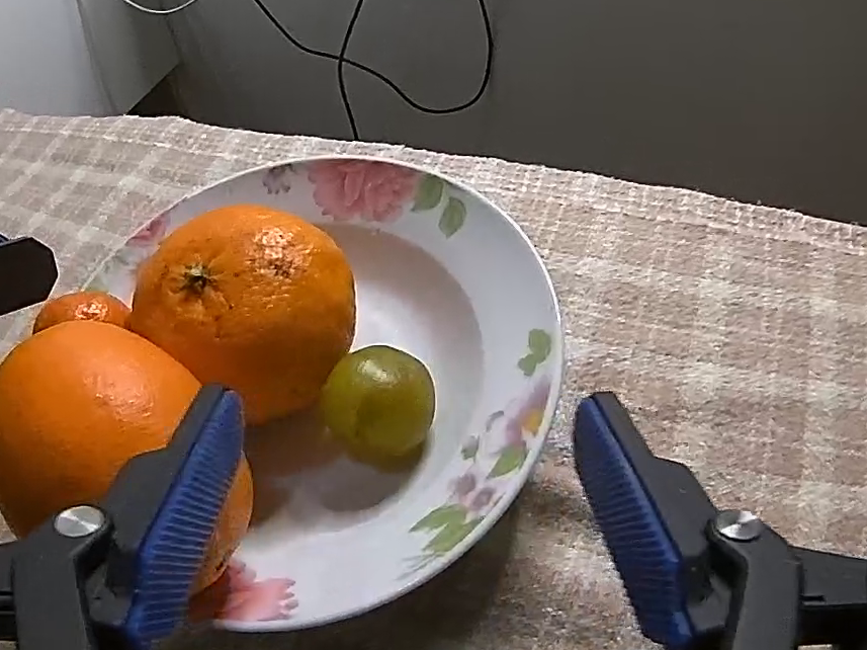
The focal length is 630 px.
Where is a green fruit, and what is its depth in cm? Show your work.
Location: (378, 402)
Endpoints: (340, 361), (421, 442)
Size in the image = √((421 - 340)² + (442 - 361)²) = 115 px
True size ≈ 3.4 cm
Distance = focal length · true size / size in the image = 630 · 3.4 / 115 = 18.6 cm
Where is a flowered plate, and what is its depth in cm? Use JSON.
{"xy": [451, 282], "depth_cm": 21.5}
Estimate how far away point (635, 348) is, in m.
0.206
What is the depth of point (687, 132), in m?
0.530
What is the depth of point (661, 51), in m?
0.484
